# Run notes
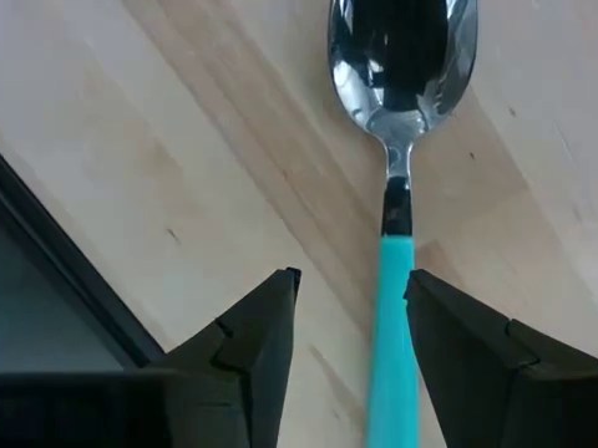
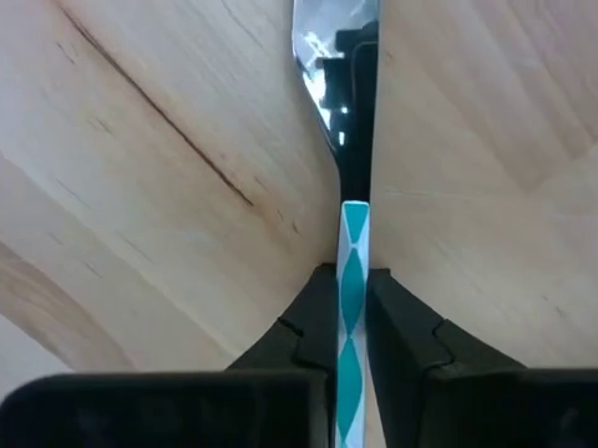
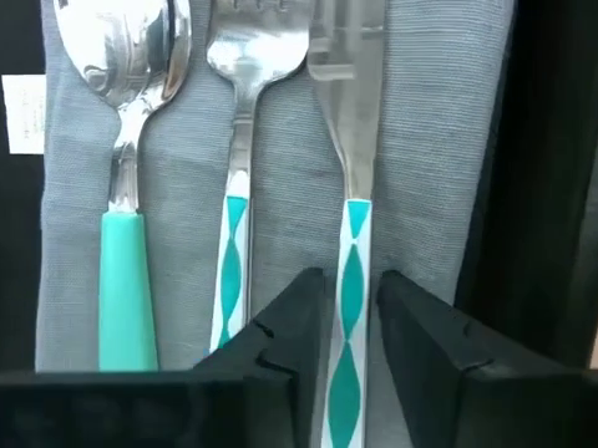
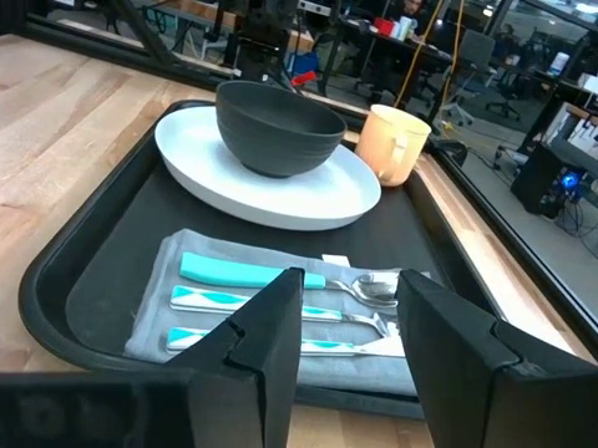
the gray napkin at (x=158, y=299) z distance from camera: 28.2 cm.
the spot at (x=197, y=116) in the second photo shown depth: 9.6 cm.
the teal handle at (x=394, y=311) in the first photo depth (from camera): 12.7 cm.
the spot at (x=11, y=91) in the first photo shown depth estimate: 13.9 cm.
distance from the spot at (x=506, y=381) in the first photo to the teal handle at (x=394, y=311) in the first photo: 6.9 cm.
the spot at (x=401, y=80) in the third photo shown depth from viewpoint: 9.5 cm.
